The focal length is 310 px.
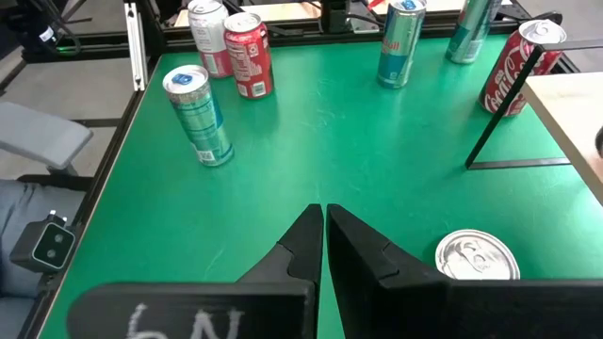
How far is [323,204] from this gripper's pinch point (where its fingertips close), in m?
0.285

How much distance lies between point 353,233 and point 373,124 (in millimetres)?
412

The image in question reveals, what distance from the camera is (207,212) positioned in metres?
0.395

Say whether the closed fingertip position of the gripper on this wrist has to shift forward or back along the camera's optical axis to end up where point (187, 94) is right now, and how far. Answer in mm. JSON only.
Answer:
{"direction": "forward", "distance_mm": 230}

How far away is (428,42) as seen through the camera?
0.595 m

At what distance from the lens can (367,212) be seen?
38.2 centimetres

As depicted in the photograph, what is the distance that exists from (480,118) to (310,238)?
0.488 metres

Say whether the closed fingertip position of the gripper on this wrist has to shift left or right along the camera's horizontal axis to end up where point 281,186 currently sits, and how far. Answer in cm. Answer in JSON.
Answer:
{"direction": "left", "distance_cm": 3.5}

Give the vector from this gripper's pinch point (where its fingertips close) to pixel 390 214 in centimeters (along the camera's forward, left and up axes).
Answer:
(26.9, -10.2, -4.0)

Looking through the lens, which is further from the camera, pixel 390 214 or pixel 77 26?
pixel 77 26

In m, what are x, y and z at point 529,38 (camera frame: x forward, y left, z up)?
(0.378, -0.287, 0.161)

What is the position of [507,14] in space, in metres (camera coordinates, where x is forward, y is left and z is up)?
(0.606, -0.417, 0.306)

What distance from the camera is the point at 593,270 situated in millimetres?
324

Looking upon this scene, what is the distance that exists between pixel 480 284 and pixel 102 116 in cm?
207.2

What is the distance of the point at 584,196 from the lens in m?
0.377

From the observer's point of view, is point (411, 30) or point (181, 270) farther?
point (411, 30)

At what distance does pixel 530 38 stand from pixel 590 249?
259mm

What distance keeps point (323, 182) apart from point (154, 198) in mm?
230

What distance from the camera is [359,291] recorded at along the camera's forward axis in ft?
0.222

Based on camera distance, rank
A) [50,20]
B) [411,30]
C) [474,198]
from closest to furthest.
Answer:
[474,198] → [411,30] → [50,20]

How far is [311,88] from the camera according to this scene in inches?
21.00

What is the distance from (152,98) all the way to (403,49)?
43.3 cm

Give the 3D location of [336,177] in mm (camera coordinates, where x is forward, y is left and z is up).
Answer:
(417, -50, -14)

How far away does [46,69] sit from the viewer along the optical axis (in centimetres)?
206.7

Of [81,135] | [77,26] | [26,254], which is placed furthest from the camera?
[77,26]

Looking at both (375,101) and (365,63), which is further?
(365,63)

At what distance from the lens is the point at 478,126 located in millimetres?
457
